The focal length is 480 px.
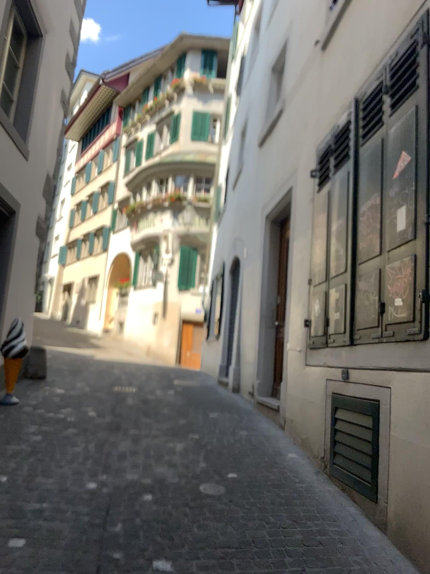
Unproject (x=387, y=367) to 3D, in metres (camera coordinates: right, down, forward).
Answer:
(1.08, 0.52, 3.02)

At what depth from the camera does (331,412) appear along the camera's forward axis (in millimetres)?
3900

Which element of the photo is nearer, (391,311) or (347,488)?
(391,311)

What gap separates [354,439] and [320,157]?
2669mm

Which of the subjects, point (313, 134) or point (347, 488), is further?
point (313, 134)

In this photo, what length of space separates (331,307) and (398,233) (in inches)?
47.1

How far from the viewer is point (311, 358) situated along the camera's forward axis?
4469 millimetres

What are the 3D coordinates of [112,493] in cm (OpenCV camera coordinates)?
(-70, 140, 323)

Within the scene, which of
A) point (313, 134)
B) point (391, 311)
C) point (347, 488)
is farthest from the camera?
point (313, 134)

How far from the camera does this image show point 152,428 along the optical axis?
4.86m

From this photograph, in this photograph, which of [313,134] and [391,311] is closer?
[391,311]

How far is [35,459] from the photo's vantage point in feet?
12.1

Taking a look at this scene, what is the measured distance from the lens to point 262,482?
3580 millimetres

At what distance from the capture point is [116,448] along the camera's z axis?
4.16 meters

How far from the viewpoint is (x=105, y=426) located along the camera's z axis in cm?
480

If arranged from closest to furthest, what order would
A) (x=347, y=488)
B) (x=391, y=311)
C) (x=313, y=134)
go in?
(x=391, y=311)
(x=347, y=488)
(x=313, y=134)

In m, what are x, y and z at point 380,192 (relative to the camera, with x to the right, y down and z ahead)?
(1.13, -0.63, 3.28)

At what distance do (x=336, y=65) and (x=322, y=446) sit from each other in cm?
346

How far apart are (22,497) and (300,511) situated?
5.80 ft

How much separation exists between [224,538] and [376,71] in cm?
337

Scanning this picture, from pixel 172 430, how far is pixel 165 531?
2.08m

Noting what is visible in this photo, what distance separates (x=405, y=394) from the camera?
9.05 ft

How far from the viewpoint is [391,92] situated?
3271 mm
